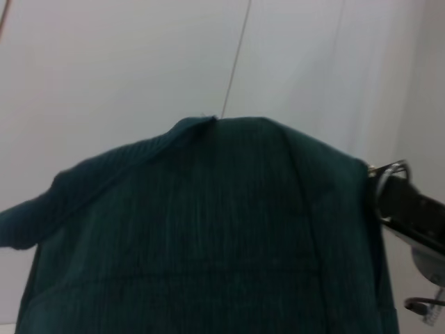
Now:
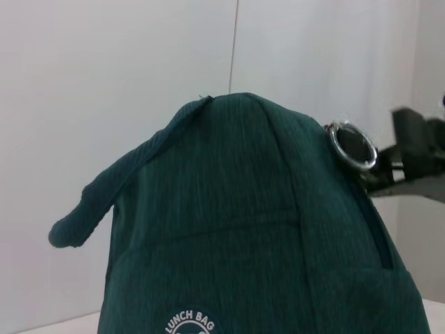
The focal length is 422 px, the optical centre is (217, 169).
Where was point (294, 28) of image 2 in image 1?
[288, 80]
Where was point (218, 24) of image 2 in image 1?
[218, 65]
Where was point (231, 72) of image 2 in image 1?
[224, 111]
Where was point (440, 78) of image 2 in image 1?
[420, 147]
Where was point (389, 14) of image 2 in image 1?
[379, 80]
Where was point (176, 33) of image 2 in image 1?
[178, 68]
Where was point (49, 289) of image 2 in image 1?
[17, 290]
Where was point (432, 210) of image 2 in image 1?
[399, 272]
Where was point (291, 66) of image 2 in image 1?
[281, 114]
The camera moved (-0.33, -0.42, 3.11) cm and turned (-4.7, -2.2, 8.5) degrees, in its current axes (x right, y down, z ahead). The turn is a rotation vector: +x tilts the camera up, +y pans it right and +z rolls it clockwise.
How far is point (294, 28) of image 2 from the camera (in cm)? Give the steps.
Same point in image 1: (288, 80)
Lens distortion: small
Corrected for the turn = (288, 80) rotated by (4.7, 2.2, -8.5) degrees = (289, 31)
Disparity in x = 289 − 294 = -5 px, too small to triangulate
Depth ≈ 82.1 cm
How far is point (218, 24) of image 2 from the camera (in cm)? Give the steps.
Same point in image 1: (218, 65)
Lens distortion: small
Corrected for the turn = (218, 65) rotated by (4.7, 2.2, -8.5) degrees = (216, 27)
Disparity in y = 27 − 24 = 3 px, too small to triangulate
Depth ≈ 64.2 cm
